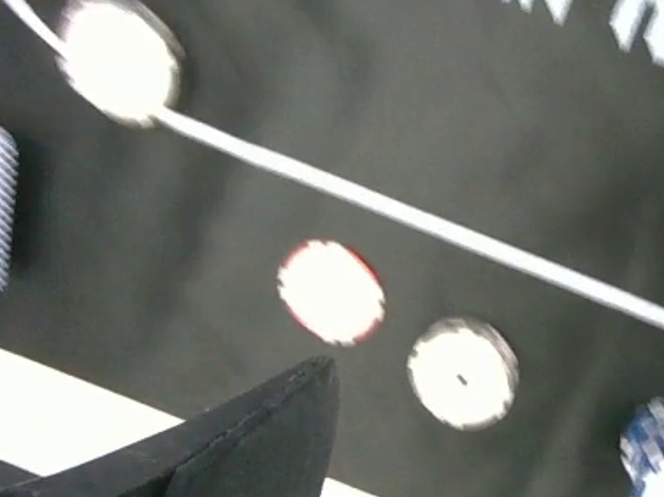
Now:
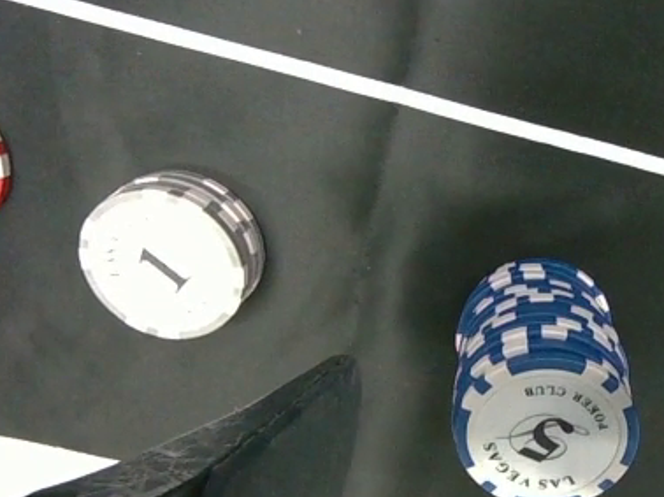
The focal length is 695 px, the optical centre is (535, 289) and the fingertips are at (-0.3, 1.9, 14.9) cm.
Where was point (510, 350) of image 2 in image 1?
out of view
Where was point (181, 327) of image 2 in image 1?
[464, 420]
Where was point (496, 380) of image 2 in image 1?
out of view
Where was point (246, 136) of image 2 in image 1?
[519, 308]
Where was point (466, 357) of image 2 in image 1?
[643, 451]
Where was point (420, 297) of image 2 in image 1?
[602, 411]
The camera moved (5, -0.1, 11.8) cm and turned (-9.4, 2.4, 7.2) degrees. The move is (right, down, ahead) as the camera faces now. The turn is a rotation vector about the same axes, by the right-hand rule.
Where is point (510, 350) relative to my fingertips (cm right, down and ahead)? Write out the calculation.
In image 1: out of view, so can't triangulate
Depth by eye ~ 14.5 cm
Right of the camera = (x - centre x) * depth / focal length = (510 - 535) * 14.5 / 695 = -0.5 cm
Down from the camera = (y - centre y) * depth / focal length = (350 - 289) * 14.5 / 695 = 1.3 cm
From the fingertips = (right, down, depth) - fingertips = (-0.5, 1.3, 14.5) - (-0.3, 1.9, 14.9) = (-0.2, -0.6, -0.4) cm
Would the fingertips close on that exact spot? yes
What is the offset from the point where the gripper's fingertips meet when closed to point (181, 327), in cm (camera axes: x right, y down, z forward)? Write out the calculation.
In image 1: (464, 420)
Lens distortion: small
Corrected for the turn = (464, 420) rotated by (9.4, -2.4, -7.2) degrees = (446, 315)
Shift in x = 446 - 181 = 265 px
Pixels from centre = 446 - 535 = -89 px
Depth = (focal length * move right - pixels from centre * move ahead) / shift = (695 * 5 - (-89) * 11.8) / 265 = (3475 - (-1050.2)) / 265 = 4525.2 / 265 = 17.1 cm
Right of the camera = (x - centre x) * depth / focal length = (181 - 535) * 17.1 / 695 = -8.7 cm
Down from the camera = (y - centre y) * depth / focal length = (327 - 289) * 17.1 / 695 = 0.9 cm
From the fingertips = (right, down, depth) - fingertips = (-8.7, 0.9, 17.1) - (-0.3, 1.9, 14.9) = (-8.4, -1.0, 2.2) cm
Would the fingertips close on that exact spot? no
